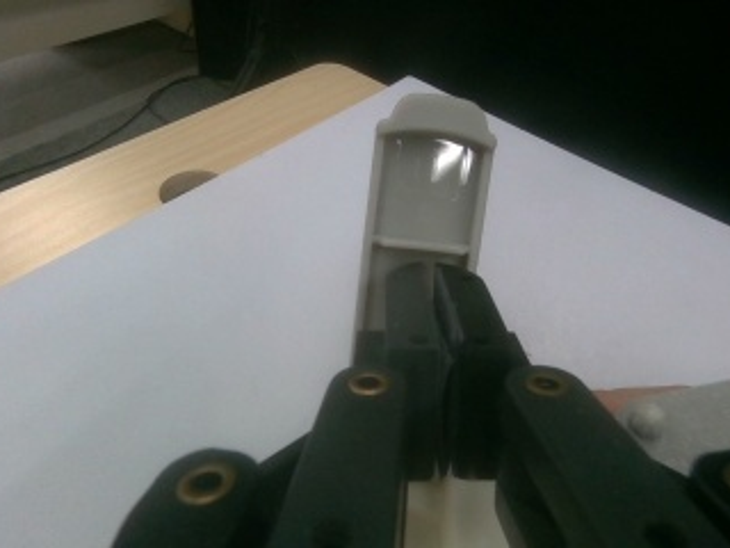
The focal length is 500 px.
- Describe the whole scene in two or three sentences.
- A dark gripper with brass-coloured pivots reaches over a white surface laid on a light wooden table. Between and beyond its closed fingers is a long grey plastic object with a shiny recessed section. The background is mostly dark on the right, with a greyish floor and a dark cable at the upper left.
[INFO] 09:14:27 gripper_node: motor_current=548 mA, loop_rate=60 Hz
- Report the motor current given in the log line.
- The motor current is 548 mA.
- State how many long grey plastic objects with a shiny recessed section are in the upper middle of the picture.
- There is one such object.
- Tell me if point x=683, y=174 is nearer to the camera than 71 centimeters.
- yes
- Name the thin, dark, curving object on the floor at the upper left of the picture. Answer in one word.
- Cable
